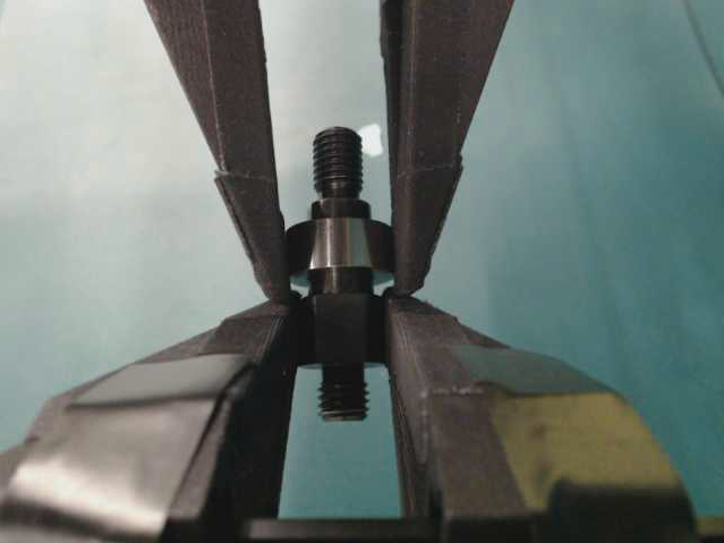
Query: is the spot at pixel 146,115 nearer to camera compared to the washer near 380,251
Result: nope
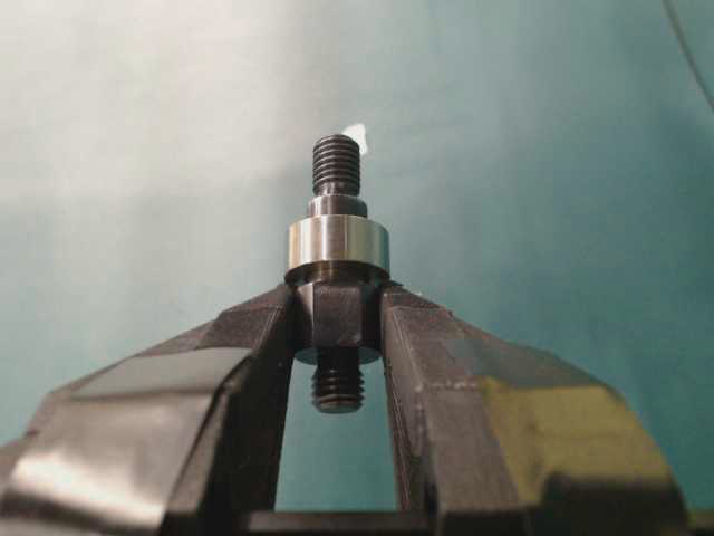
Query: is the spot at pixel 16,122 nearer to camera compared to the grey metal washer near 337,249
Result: nope
